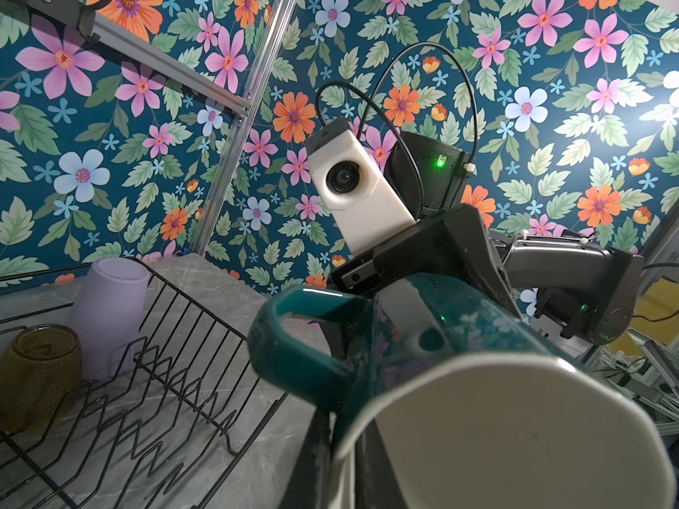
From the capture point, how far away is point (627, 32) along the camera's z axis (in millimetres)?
601

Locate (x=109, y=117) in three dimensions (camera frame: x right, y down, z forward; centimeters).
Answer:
(-38.6, -21.7, 50.6)

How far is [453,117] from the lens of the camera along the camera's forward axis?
70.1 cm

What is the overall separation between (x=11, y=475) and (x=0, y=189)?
34.6 centimetres

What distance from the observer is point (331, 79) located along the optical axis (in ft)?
2.453

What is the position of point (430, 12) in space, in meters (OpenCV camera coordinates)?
(0.209, -0.521, 0.676)

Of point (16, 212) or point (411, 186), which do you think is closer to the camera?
point (411, 186)

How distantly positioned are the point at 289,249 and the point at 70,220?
46.2 cm

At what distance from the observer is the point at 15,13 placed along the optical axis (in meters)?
0.353

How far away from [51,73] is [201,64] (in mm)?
263

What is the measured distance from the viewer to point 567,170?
0.668 m

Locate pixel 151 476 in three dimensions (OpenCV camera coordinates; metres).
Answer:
(-0.217, 0.241, 0.345)

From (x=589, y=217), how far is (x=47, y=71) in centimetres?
102.0

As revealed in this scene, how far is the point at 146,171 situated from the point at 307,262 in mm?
421

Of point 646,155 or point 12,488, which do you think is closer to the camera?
point 12,488

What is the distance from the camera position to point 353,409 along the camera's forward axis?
2.98 inches

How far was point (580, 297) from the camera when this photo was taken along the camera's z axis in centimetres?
38.3

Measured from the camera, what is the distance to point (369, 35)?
0.713 meters

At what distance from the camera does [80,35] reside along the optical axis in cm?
41.7

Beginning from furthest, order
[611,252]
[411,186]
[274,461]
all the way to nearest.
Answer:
[274,461] > [611,252] > [411,186]

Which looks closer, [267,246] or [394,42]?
[394,42]

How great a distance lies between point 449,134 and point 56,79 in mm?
719

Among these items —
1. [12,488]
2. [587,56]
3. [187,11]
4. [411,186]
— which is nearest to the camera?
[411,186]
